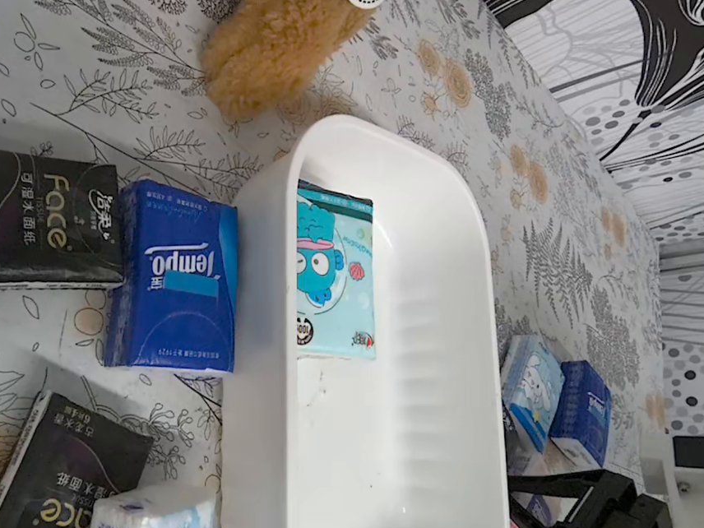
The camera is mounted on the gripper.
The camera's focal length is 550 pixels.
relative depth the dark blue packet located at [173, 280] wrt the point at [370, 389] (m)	-0.13
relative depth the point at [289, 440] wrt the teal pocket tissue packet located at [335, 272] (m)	-0.04
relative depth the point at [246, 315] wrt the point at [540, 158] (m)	-0.36
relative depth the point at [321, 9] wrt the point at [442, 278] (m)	-0.09
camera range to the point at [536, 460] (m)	0.48
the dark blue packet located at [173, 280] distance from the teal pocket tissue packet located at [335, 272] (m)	0.07
